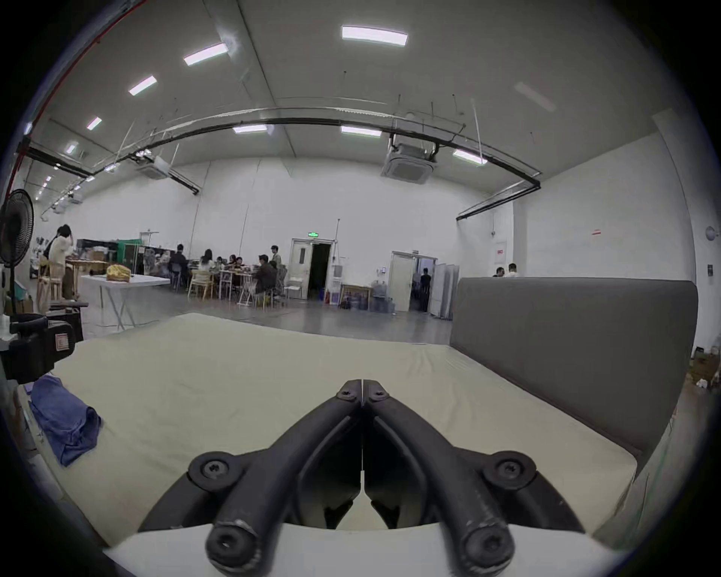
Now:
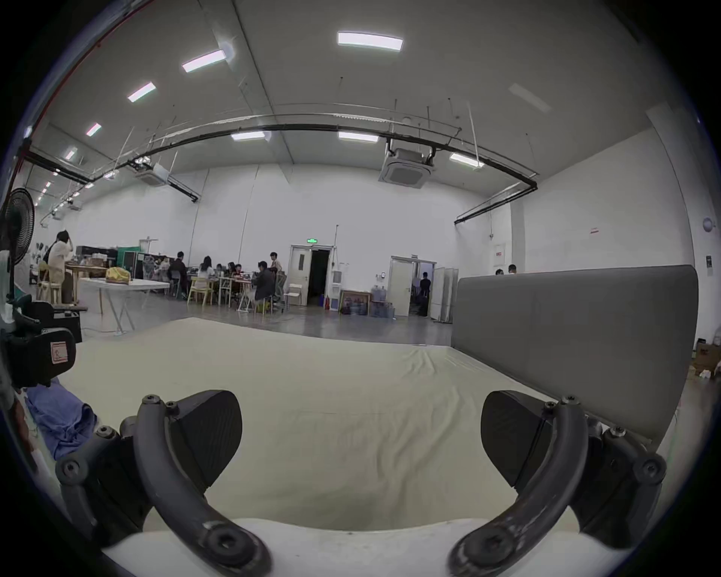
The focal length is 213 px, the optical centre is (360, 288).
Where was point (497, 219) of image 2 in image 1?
[499, 216]
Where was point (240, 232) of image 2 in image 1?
[241, 225]
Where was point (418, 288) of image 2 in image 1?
[419, 283]
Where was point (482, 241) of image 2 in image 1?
[483, 238]
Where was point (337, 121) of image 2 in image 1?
[340, 115]
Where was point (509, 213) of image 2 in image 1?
[511, 211]
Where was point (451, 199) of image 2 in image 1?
[453, 196]
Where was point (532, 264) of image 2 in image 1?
[533, 263]
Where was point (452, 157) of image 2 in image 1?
[455, 153]
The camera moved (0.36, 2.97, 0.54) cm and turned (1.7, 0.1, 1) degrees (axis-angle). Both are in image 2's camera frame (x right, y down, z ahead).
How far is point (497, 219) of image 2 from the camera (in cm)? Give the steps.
Match in image 1: (499, 216)
Lens distortion: too large to triangulate
Estimated depth ≈ 725.0 cm
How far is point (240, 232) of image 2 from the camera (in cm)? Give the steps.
Match in image 1: (241, 225)
Lens distortion: too large to triangulate
Estimated depth ≈ 688.8 cm
